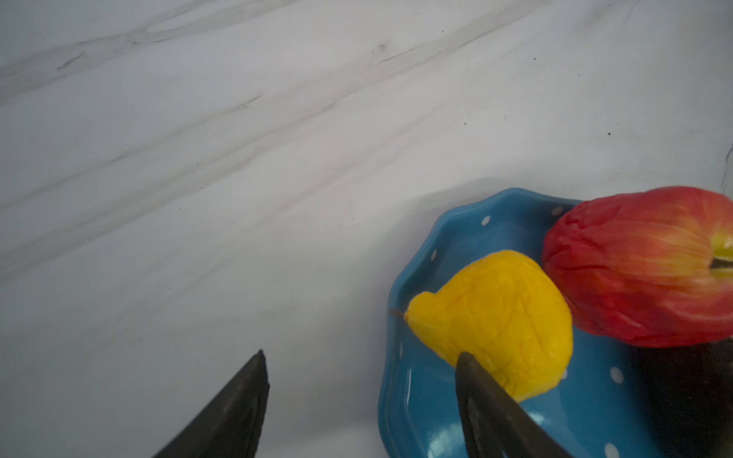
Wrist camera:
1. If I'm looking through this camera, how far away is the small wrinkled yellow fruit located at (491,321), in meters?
It's roughly 0.094 meters from the lens.
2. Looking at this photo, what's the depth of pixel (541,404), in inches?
Its depth is about 5.1 inches.
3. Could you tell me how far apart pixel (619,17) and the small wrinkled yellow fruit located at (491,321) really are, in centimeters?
I'd say 40.3 centimeters.
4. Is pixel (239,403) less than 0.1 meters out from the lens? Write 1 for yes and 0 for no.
1
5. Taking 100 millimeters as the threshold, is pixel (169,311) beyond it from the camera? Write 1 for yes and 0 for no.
1
